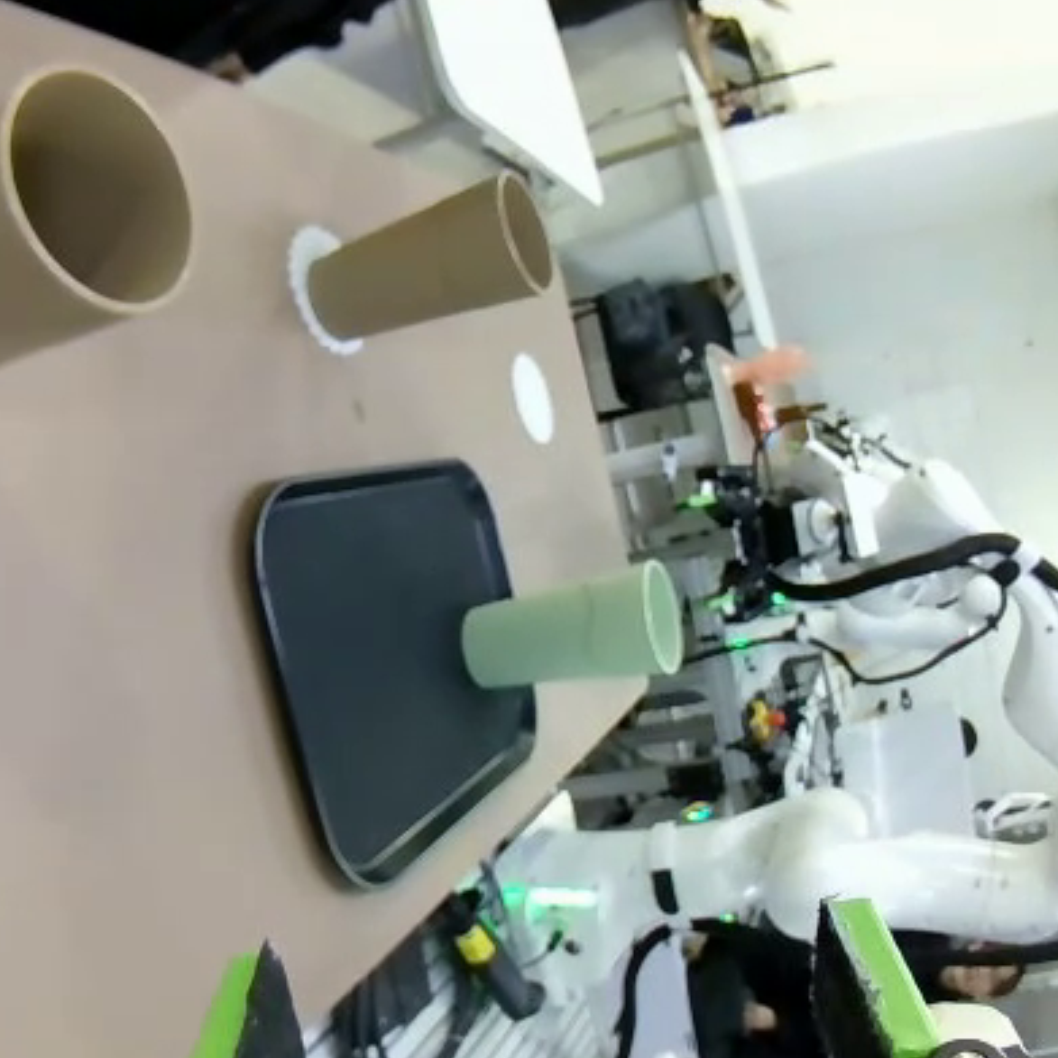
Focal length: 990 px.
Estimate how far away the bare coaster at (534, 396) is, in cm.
104.4
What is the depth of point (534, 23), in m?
1.417
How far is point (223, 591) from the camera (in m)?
0.531
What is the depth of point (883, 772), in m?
2.504
